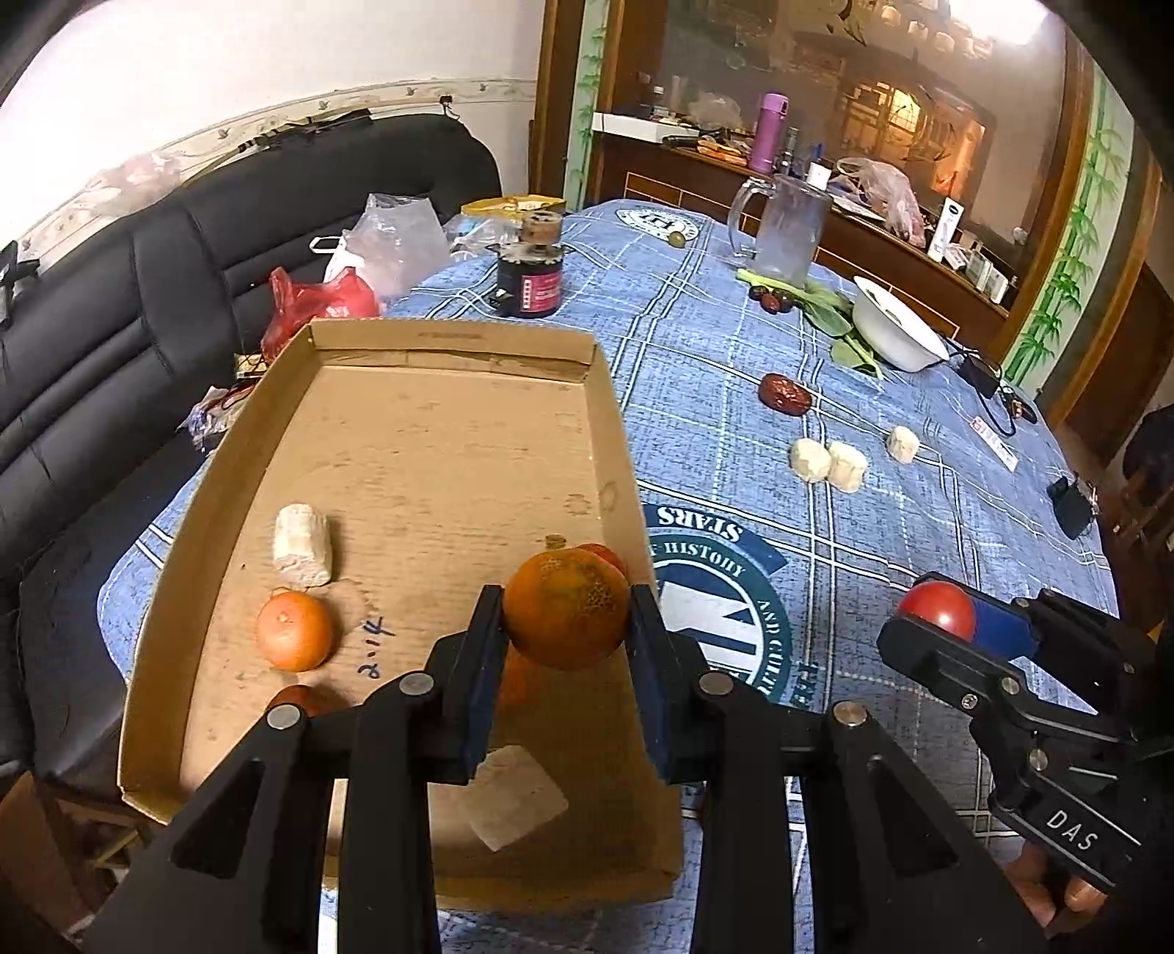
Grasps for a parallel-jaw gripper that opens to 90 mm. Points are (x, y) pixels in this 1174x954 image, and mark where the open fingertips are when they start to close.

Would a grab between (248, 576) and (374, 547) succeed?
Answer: Yes

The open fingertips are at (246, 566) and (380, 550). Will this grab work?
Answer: Yes

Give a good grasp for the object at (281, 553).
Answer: [[266, 561], [355, 550]]

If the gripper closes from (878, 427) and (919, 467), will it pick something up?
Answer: Yes

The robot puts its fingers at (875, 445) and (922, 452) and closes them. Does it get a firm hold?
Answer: Yes

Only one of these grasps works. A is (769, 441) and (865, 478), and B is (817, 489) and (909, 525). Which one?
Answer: A

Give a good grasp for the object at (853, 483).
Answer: [[817, 437], [840, 509]]

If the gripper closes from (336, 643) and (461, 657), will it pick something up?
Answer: No

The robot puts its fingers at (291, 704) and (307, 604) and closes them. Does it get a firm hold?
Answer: No

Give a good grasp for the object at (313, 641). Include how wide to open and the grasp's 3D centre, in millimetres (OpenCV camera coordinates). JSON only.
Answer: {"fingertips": [[244, 625], [368, 655]], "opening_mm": 62, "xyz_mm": [-110, 67, 158]}

